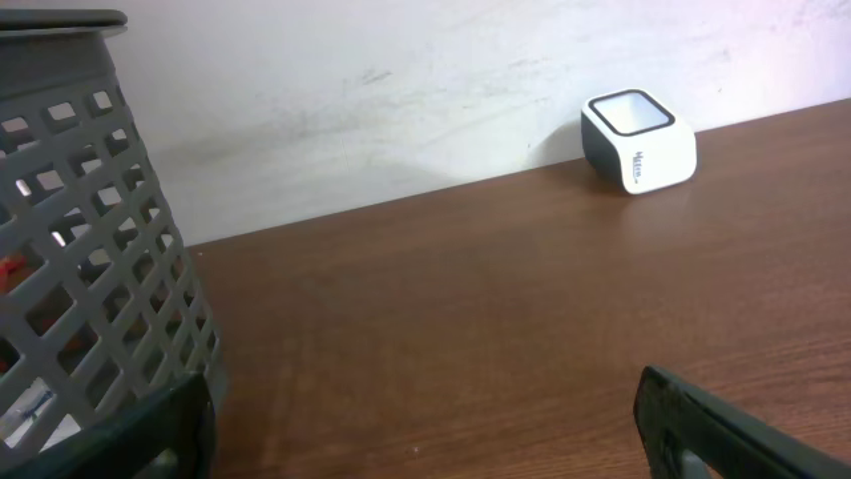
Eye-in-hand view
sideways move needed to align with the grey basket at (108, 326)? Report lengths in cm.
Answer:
15.1 cm left.
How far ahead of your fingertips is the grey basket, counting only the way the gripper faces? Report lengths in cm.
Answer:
~9.3 cm.
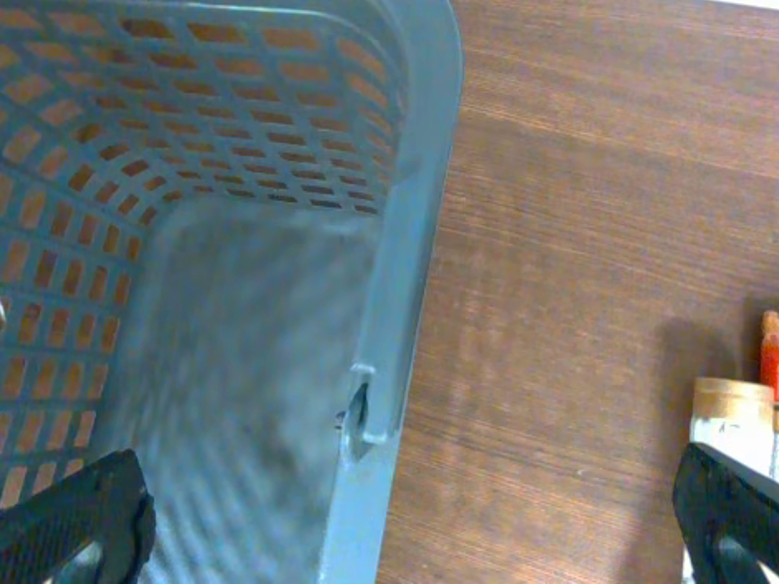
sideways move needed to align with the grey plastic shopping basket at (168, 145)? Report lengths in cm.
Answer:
16.3 cm left.
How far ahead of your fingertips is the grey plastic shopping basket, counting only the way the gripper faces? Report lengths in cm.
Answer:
~28.8 cm.
